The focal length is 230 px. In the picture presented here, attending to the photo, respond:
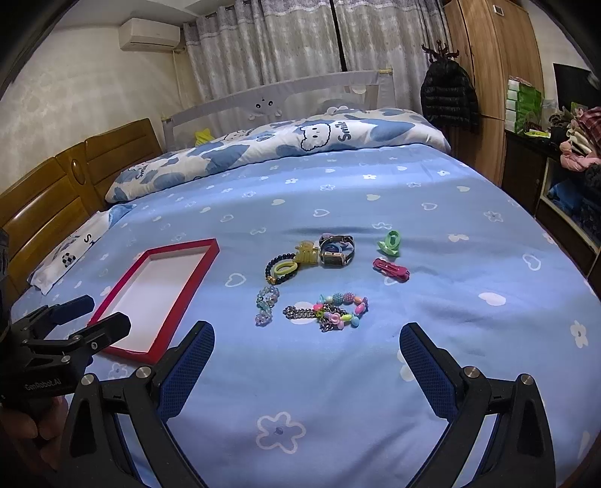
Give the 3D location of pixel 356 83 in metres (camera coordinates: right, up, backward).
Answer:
(0.354, 1.205, -1.236)

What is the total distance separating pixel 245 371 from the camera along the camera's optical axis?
0.219 m

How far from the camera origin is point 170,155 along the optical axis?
128.2cm

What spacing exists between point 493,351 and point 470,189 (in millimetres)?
482

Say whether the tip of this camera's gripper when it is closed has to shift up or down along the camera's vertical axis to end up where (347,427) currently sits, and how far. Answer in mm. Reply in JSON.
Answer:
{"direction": "down", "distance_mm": 107}

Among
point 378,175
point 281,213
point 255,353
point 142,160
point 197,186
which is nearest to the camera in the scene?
point 255,353

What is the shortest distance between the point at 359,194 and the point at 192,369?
0.554 m

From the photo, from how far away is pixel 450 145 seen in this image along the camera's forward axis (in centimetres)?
175.7

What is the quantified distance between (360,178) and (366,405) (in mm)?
624

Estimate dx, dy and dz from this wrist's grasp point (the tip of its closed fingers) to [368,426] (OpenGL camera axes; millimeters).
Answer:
(52, -105, -22)

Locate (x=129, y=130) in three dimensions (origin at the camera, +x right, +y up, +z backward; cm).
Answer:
(-139.7, 101.4, -122.5)

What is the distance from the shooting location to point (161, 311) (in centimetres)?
32.5

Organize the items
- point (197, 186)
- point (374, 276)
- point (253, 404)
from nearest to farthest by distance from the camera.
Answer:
1. point (253, 404)
2. point (374, 276)
3. point (197, 186)

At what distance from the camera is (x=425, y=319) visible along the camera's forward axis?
0.745ft

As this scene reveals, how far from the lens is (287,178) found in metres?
0.750

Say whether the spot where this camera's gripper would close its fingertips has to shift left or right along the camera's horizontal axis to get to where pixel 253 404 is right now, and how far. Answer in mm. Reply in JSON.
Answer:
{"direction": "left", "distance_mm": 50}

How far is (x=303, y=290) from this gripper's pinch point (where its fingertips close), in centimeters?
19.1

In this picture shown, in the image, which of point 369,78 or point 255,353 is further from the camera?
point 369,78

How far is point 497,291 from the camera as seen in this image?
22.4cm

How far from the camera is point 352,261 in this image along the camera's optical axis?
35.5 centimetres

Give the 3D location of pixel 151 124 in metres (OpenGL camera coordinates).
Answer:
(-1.375, 1.186, -1.469)

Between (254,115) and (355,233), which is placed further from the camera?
(254,115)

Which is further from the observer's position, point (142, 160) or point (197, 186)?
point (142, 160)

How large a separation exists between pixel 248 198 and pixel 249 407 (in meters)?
0.593

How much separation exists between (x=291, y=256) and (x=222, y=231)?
224 millimetres

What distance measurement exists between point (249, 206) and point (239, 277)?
0.301 metres

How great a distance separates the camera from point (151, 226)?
682mm
